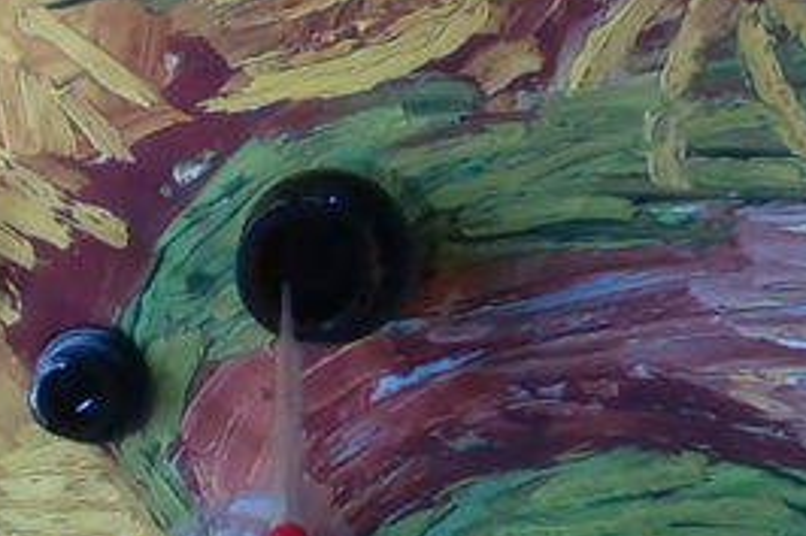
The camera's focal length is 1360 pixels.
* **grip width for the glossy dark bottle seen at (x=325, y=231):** 5.4 cm
